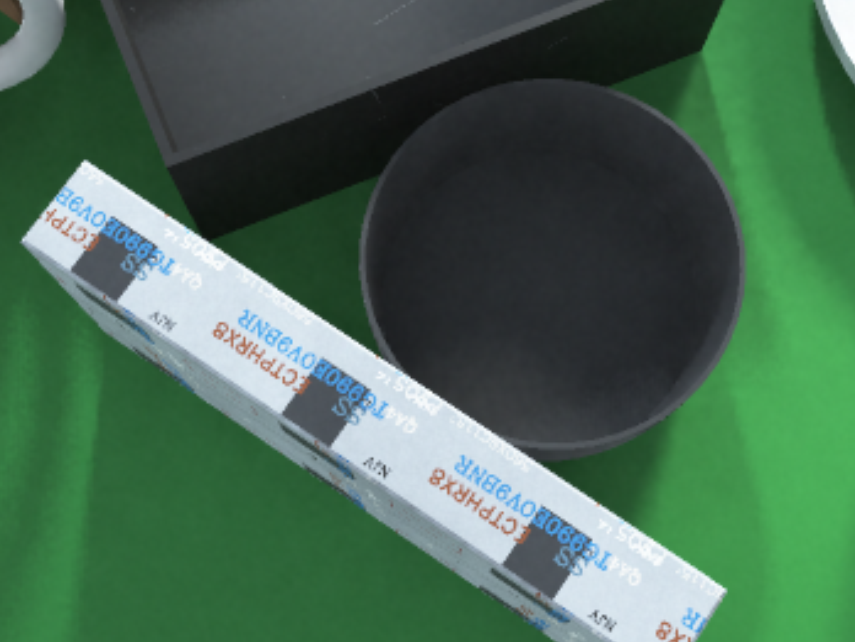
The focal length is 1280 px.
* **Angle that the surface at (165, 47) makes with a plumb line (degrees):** 90°
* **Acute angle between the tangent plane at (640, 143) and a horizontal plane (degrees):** 86°
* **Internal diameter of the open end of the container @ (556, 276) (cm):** 9.0 centimeters
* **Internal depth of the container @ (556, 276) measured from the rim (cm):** 3.6 centimeters
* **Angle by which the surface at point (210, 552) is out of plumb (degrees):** 90°
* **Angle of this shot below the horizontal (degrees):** 74°
